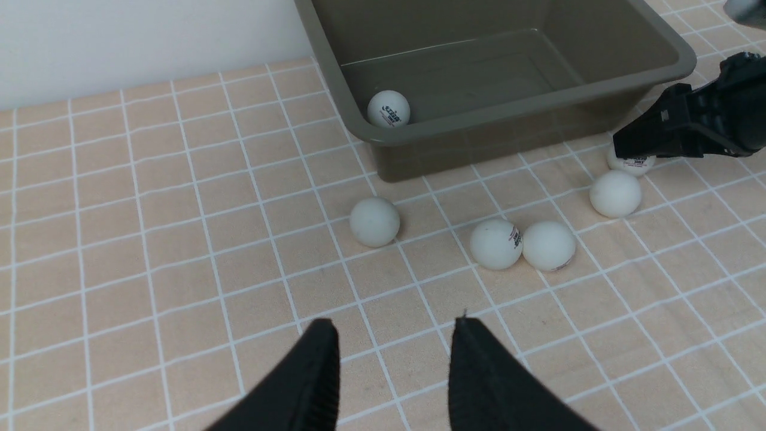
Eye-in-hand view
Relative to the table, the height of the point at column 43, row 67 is 31 millimeters.
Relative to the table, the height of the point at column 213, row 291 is 0 millimeters.
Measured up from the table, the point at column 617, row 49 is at 54 millimeters.
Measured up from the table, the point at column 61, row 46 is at 50 millimeters.
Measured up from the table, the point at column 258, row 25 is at 40 millimeters.
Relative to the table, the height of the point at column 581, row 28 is 41 millimeters.
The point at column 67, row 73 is 21 millimeters above the table.
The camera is 368 millimeters above the table.
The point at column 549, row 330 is 0 millimeters above the table.
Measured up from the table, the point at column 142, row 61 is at 21 millimeters.
